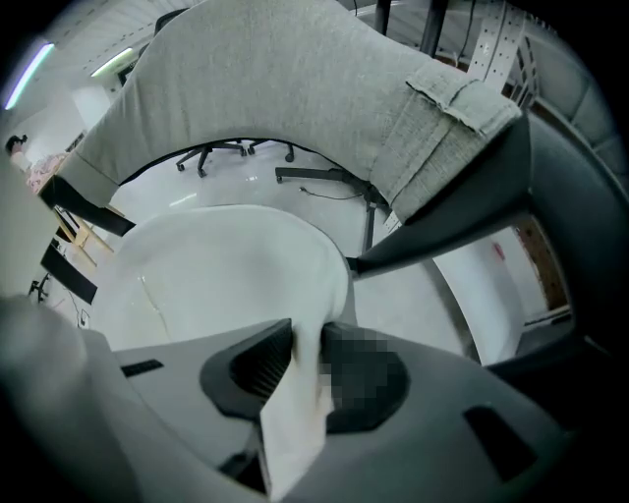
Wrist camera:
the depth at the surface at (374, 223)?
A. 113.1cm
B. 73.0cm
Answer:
B. 73.0cm
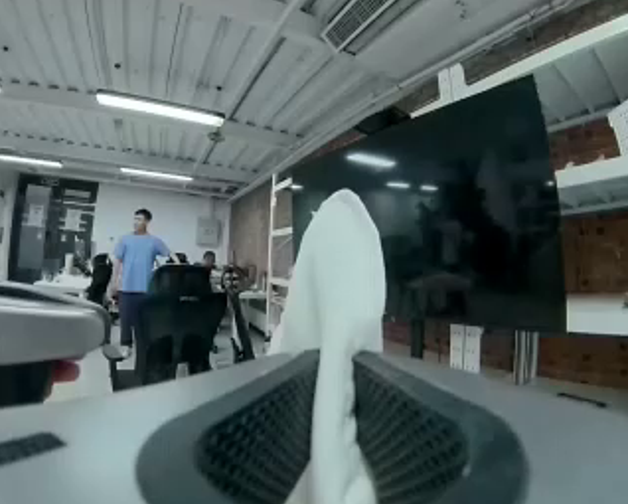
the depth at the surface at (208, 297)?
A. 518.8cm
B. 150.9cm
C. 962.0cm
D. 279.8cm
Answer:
B. 150.9cm
